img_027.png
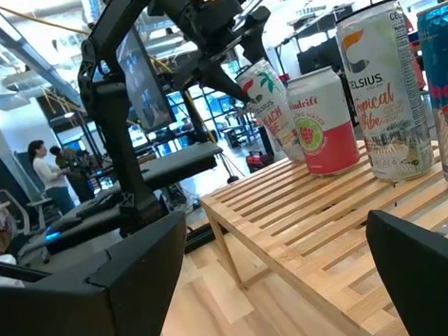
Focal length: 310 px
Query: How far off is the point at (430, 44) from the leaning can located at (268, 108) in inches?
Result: 10.1
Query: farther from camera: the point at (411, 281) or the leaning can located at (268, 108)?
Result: leaning can located at (268, 108)
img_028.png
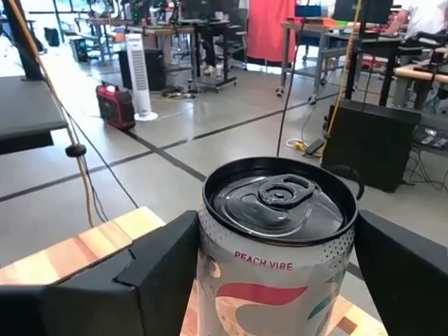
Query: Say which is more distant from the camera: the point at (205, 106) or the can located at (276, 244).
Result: point at (205, 106)
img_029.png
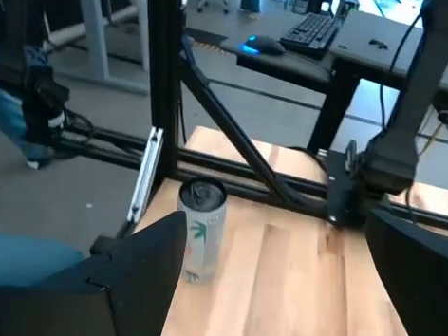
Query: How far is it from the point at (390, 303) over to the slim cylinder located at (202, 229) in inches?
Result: 12.4
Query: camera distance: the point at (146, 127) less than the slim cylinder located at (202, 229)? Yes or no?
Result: No.
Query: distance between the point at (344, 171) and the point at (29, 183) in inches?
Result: 62.7
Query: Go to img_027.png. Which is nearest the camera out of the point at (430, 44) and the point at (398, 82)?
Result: point at (430, 44)
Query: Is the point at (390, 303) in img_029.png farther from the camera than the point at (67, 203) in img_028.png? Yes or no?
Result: No.
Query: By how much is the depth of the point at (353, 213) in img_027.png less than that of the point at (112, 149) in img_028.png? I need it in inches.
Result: 105.3
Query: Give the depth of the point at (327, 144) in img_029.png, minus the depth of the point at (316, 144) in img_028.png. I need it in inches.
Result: -70.1
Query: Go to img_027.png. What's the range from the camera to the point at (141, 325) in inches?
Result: 2.9
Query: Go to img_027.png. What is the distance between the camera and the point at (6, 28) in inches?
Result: 120.0
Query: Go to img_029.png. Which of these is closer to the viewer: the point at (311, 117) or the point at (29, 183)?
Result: point at (29, 183)
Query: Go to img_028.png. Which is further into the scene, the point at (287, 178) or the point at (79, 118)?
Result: point at (79, 118)
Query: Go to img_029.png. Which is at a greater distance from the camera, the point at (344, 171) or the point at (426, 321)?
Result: point at (344, 171)
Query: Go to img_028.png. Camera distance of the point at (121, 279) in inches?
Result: 2.4
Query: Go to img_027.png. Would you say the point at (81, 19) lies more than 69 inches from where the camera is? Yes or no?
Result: Yes.
